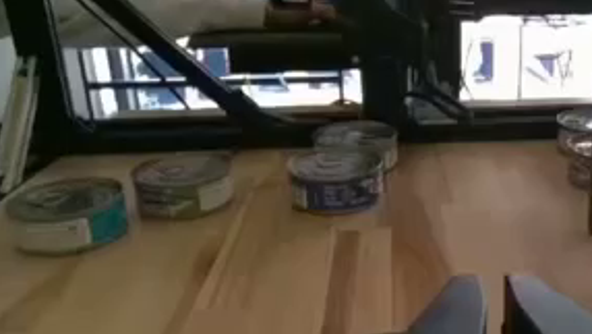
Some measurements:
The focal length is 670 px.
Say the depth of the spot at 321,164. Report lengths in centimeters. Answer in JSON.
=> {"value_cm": 60.6}
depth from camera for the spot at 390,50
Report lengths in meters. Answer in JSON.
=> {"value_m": 0.709}
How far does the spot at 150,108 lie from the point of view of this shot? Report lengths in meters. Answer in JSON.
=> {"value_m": 0.889}
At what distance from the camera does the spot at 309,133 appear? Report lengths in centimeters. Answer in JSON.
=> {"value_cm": 76.2}
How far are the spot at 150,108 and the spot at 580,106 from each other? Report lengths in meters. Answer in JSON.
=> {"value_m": 0.532}
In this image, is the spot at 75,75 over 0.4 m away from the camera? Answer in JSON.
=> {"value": true}
